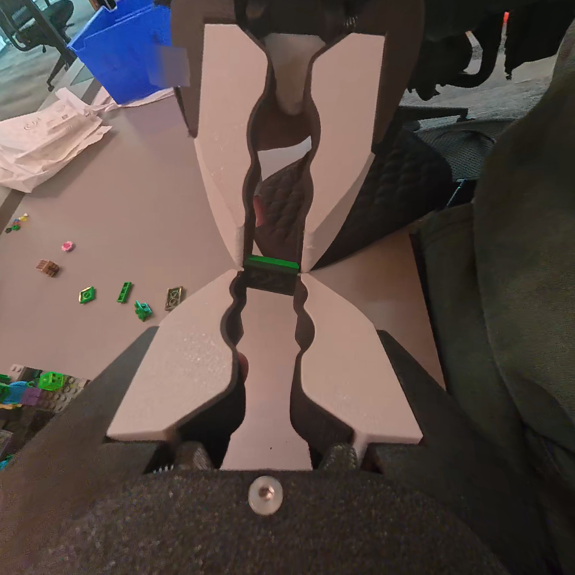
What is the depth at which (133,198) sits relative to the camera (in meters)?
0.38

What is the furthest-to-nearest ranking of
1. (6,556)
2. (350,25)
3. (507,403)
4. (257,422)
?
(257,422) > (507,403) > (350,25) > (6,556)

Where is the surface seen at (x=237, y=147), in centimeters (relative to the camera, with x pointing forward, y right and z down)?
(11.7, -2.1, -5.6)

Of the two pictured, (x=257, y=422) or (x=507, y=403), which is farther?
(x=257, y=422)

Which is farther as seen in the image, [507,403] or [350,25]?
[507,403]

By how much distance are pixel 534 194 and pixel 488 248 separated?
0.114ft

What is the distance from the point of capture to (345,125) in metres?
0.12

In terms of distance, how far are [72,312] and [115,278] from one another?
0.06 meters

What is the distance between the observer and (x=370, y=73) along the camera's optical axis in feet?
0.37

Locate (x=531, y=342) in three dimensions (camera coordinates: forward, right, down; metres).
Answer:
(0.138, 0.111, 0.025)

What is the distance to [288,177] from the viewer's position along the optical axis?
29.6 cm

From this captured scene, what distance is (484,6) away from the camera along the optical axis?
0.21 metres

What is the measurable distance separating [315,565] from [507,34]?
44.09 inches

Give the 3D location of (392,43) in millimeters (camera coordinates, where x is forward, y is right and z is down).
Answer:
(113, 38, -90)

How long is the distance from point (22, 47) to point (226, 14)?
4.03 meters

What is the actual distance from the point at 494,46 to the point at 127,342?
1180 millimetres

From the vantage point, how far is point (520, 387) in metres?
0.14

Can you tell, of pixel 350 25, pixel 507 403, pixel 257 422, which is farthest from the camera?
pixel 257 422

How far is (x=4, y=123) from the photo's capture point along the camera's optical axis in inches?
21.01

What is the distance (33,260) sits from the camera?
14.45 inches

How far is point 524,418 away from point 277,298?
0.570 ft

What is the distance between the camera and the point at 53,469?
5.1 centimetres
